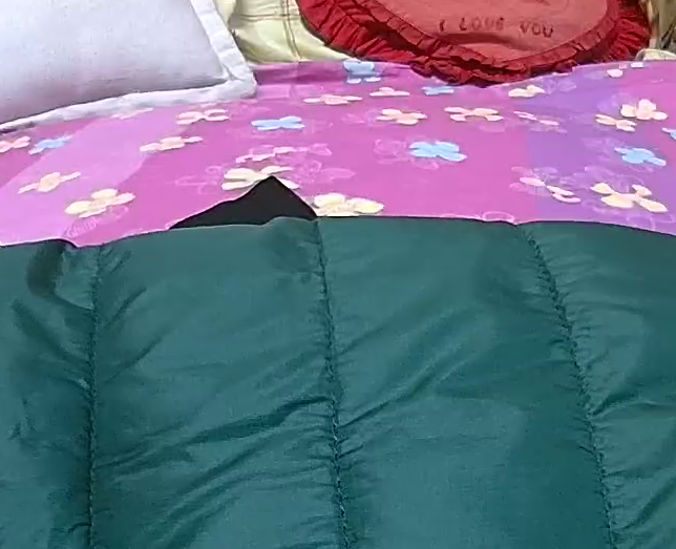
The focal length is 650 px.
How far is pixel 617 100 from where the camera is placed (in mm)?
591

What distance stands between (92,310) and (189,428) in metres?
0.038

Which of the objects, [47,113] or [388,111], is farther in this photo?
[47,113]

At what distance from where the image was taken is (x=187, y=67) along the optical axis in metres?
0.626

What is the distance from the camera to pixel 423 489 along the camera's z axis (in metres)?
0.103

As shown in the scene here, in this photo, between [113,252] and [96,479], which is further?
[113,252]

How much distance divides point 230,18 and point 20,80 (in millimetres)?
256

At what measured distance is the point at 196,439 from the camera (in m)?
0.110

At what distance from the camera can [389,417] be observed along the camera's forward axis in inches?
4.40

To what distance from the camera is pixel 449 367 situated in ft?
0.390

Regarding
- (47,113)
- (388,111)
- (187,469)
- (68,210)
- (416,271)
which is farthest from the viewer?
(47,113)

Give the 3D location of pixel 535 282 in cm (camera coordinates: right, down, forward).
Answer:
(4.2, 0.0, 13.5)

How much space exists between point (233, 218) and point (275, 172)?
156mm

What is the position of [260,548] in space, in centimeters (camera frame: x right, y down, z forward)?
(-1.3, 4.3, 9.7)

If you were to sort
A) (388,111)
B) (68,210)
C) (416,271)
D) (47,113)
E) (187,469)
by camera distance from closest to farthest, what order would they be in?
(187,469) → (416,271) → (68,210) → (388,111) → (47,113)

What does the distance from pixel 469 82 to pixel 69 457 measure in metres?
0.690

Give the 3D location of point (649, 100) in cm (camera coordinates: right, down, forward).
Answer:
(30.7, -19.7, 59.6)

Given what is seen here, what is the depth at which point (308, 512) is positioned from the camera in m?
0.100

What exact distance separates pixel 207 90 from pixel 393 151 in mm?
284

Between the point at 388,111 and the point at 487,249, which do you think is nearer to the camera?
the point at 487,249

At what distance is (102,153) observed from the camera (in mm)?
463

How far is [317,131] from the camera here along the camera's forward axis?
459 millimetres

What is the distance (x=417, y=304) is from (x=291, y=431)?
1.45 inches
